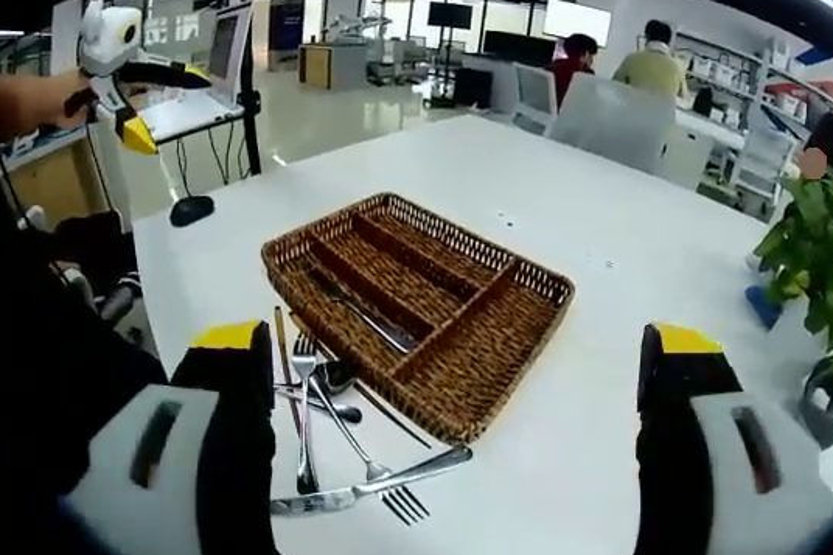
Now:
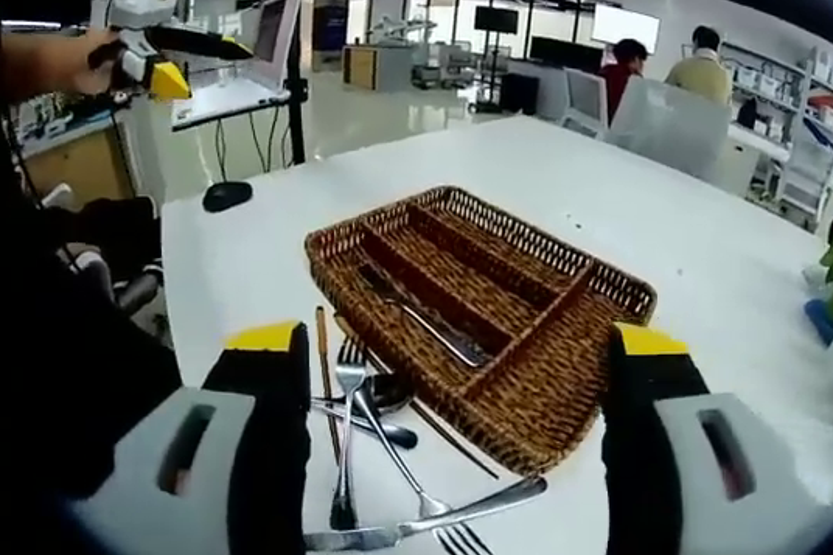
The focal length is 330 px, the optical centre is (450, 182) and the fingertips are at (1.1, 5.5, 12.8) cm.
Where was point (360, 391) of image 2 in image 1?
[314, 376]
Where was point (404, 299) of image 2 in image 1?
[348, 297]
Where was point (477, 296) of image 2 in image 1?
[411, 291]
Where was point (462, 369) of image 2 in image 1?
[397, 355]
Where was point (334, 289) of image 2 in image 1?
[288, 292]
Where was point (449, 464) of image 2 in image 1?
[390, 435]
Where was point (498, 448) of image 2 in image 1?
[426, 421]
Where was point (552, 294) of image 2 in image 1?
[473, 289]
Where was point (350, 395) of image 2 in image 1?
[305, 380]
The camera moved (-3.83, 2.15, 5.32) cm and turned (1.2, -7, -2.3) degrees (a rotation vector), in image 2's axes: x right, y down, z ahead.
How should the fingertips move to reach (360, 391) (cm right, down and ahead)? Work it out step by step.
Same point in image 1: (314, 376)
Lens distortion: too large to triangulate
Depth by eye ~ 23.8 cm
Right of the camera ~ -7.9 cm
Down from the camera ~ 18.2 cm
From the fingertips = (right, down, depth) - fingertips = (-7.9, 18.2, 23.8) - (1.1, 5.5, 12.8) = (-9.0, 12.7, 11.0) cm
Between the fingers? no
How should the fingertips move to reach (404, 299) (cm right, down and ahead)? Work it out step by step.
Same point in image 1: (348, 297)
Lens distortion: too large to triangulate
Depth by eye ~ 35.5 cm
Right of the camera ~ -5.2 cm
Down from the camera ~ 13.2 cm
From the fingertips = (right, down, depth) - fingertips = (-5.2, 13.2, 35.5) - (1.1, 5.5, 12.8) = (-6.3, 7.7, 22.7) cm
Between the fingers? no
